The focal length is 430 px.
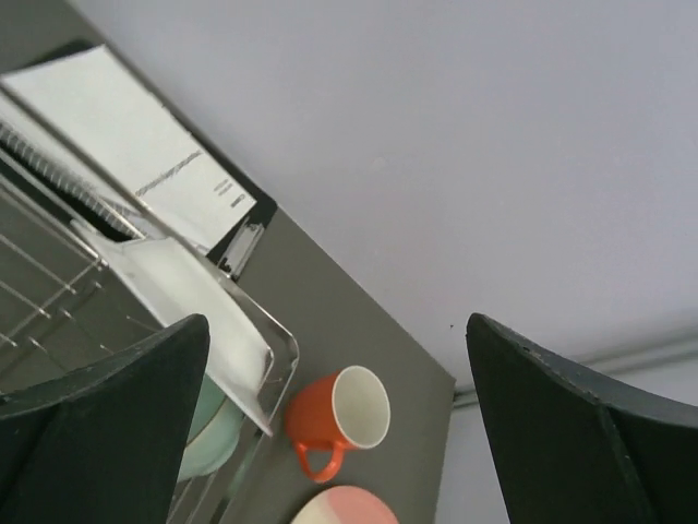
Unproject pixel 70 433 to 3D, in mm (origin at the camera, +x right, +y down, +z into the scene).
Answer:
(-49, 29, 74)

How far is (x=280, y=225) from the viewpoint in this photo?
61.1cm

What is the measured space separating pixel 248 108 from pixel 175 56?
107 mm

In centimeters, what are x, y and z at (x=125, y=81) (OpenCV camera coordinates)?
(-27.0, -22.3, 51.3)

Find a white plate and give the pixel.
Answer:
(187, 300)

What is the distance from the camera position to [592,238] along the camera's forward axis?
516mm

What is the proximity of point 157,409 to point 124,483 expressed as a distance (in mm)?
19

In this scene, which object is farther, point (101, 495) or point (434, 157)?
point (434, 157)

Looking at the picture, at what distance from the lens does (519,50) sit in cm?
41.4

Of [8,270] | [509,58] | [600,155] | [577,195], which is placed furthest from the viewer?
[577,195]

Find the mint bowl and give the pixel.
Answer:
(208, 438)

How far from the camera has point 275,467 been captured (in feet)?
1.50

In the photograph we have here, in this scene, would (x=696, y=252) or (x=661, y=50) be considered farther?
(x=696, y=252)

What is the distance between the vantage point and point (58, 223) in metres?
0.40

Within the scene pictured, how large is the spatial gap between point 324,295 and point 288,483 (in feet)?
0.82

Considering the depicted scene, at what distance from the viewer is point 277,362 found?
51.3cm

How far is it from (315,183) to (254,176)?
92 millimetres

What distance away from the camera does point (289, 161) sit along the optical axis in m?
0.57

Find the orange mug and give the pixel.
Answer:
(339, 419)

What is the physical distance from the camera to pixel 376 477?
0.55 metres
